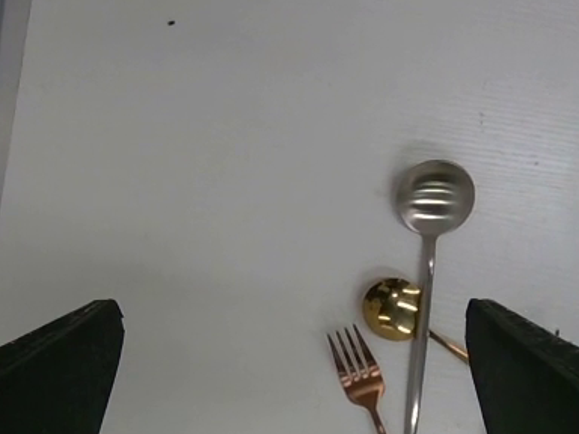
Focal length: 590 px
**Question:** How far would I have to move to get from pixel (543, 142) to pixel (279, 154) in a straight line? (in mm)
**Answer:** 172

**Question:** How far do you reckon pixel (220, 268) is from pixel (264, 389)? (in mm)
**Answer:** 86

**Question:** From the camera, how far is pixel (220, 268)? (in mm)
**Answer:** 393

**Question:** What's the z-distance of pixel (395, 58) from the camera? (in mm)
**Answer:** 385

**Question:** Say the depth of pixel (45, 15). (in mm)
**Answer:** 401

